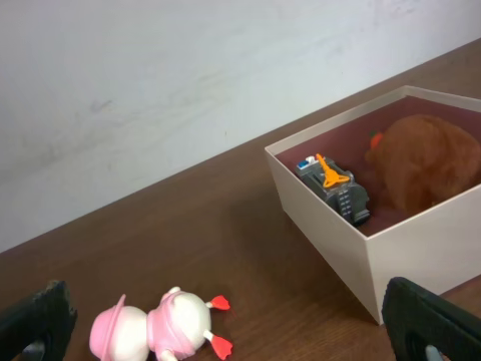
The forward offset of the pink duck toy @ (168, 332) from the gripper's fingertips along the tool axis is 11.6 cm.
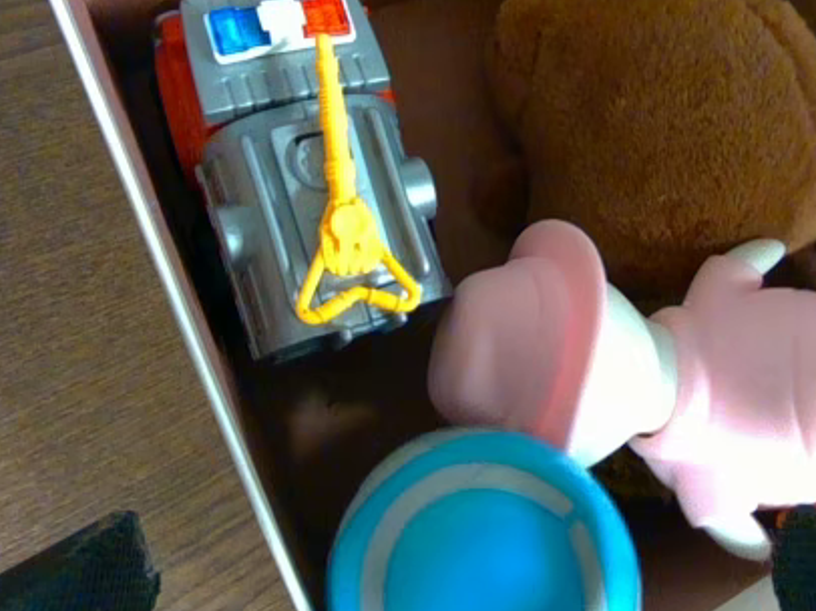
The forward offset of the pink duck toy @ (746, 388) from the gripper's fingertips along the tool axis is 5.3 cm.
